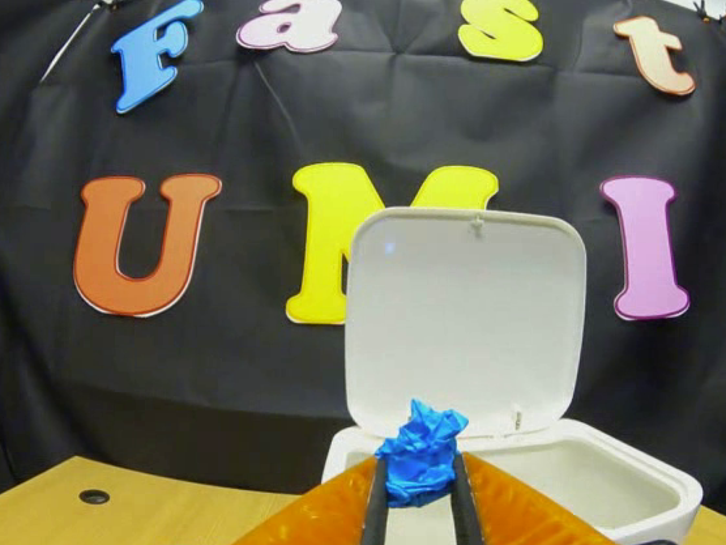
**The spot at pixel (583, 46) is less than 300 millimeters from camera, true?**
no

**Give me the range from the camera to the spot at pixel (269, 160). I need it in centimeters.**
70.4 centimeters

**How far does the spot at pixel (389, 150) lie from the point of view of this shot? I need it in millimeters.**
705 millimeters

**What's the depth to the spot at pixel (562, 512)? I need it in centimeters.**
8.9 centimeters

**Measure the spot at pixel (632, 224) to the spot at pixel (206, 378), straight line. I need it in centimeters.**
81.5 centimeters

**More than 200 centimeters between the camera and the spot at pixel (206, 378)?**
no

